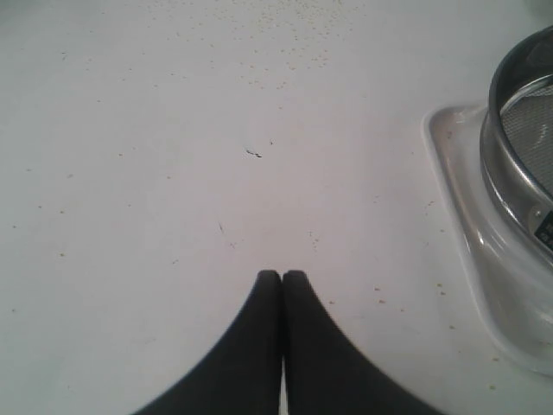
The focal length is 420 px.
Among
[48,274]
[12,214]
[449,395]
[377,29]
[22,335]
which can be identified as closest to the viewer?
[449,395]

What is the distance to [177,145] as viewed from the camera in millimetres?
329

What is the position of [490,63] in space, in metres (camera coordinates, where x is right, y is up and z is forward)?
(0.181, 0.105, 0.362)

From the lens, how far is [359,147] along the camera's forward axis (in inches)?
12.21

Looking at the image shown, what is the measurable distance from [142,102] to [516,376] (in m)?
0.329

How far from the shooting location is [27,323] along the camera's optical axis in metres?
0.240

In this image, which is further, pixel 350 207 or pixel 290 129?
pixel 290 129

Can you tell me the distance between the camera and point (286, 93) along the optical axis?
0.362 meters

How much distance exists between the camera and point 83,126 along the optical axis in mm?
356

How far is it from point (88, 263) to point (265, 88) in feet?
0.657

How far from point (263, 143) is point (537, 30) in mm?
273

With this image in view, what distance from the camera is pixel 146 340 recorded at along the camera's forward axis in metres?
0.227

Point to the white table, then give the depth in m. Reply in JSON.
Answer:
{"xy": [174, 173], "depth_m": 0.309}

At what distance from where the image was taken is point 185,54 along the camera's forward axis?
42.0cm

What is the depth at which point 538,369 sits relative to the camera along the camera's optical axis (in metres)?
0.199

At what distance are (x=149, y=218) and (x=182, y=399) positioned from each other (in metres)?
0.232

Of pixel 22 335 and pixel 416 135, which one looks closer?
pixel 22 335

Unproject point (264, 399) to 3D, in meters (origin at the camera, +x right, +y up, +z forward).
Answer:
(-0.001, -0.031, 0.062)
